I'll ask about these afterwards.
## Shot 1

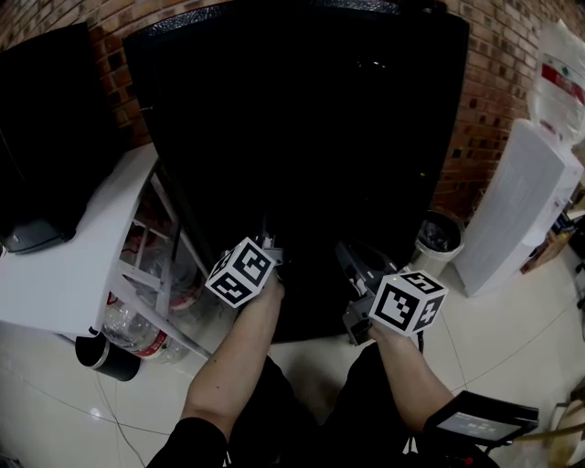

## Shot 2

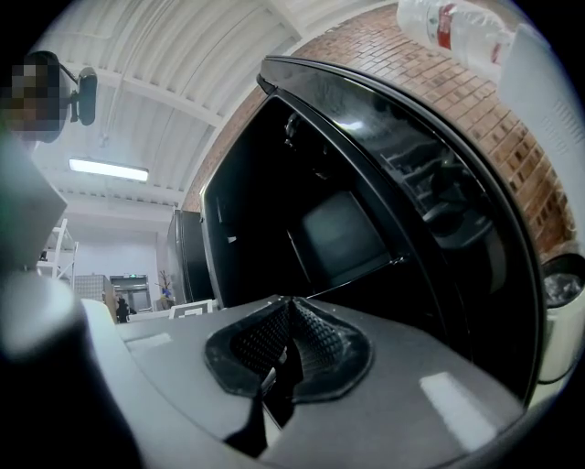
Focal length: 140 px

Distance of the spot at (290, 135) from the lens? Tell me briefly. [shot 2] The spot at (290, 135) sits about 23.1 cm away.
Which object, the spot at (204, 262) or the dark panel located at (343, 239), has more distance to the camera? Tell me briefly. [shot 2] The farther one is the spot at (204, 262).
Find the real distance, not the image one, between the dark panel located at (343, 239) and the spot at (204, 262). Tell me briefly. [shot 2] It's about 59.7 cm.
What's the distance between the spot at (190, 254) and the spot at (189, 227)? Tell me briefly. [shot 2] Estimated: 14.3 cm.
